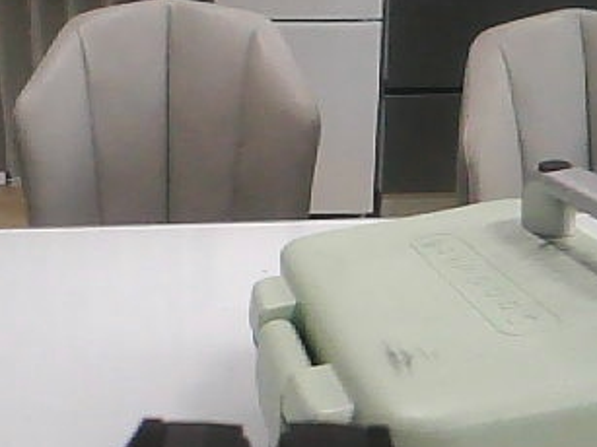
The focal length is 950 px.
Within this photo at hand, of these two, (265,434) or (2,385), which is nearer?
(265,434)

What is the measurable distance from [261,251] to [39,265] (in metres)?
0.193

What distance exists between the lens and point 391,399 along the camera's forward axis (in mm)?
368

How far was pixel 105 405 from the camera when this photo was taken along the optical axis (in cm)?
57.0

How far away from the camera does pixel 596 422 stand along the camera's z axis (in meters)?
0.358

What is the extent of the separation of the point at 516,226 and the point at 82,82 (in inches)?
45.31

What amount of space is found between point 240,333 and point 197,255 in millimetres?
181

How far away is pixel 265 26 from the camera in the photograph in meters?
1.618

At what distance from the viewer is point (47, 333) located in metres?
0.671

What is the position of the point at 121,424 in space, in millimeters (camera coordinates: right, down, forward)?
(-103, 117, 547)

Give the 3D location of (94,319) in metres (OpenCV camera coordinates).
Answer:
(-0.151, 0.071, 0.700)

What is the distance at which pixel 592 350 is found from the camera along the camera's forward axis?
384 millimetres

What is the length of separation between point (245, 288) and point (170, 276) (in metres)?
0.069

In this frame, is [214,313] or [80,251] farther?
[80,251]

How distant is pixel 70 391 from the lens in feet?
1.923

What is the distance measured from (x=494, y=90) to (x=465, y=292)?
0.970m

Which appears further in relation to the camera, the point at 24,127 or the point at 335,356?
the point at 24,127

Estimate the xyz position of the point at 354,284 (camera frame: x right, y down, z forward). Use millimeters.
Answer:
(28, 31, 480)

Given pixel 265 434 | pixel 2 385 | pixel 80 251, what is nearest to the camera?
pixel 265 434

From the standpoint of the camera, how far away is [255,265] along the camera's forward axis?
81.7 centimetres

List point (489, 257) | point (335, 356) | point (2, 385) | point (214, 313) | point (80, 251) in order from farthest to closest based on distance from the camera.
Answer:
point (80, 251) → point (214, 313) → point (2, 385) → point (489, 257) → point (335, 356)

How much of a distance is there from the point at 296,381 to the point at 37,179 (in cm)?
116.3

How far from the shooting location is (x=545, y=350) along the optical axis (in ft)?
1.275
